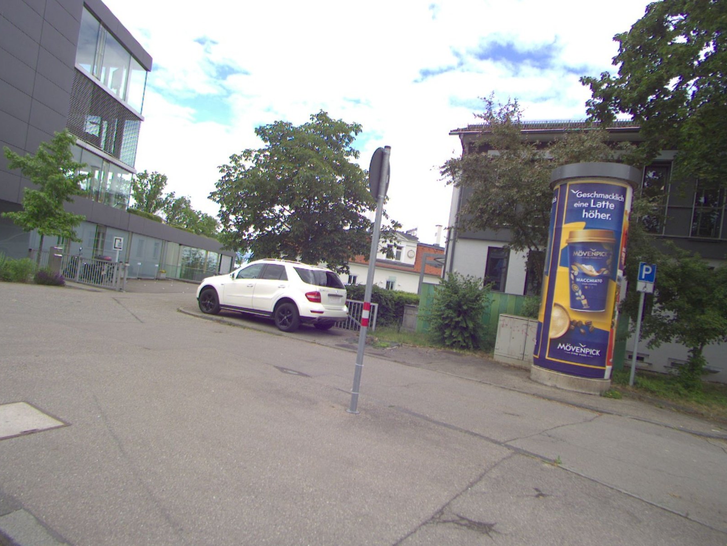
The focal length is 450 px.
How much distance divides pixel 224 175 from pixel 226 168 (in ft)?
0.85

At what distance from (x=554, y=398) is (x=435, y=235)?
139 feet

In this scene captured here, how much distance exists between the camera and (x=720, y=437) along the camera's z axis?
6182 mm

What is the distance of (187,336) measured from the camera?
8914 millimetres

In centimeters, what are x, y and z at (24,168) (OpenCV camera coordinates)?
(-1166, -347, 1541)

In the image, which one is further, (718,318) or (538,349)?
(718,318)

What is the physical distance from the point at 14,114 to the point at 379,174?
19.6 meters

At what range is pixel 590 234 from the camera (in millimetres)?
8450

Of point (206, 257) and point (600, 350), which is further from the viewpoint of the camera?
point (206, 257)

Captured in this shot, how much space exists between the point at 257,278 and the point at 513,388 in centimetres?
718

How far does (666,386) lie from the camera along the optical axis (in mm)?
11178

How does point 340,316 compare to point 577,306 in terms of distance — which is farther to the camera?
point 340,316

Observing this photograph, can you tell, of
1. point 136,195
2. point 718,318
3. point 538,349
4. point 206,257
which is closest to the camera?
point 538,349

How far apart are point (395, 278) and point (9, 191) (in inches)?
1291

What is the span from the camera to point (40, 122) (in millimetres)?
19203

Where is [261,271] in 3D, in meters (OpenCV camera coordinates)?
(-2.79, -0.03, 12.21)

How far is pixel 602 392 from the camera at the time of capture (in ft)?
27.2

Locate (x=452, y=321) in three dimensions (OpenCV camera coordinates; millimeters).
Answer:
(2504, 1325, 12577)

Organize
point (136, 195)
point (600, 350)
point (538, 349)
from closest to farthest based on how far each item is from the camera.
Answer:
point (600, 350) < point (538, 349) < point (136, 195)

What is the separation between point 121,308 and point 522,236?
10.8 meters

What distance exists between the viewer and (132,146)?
27.0 m

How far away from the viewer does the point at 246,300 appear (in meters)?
12.3

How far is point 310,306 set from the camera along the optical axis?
11.3m
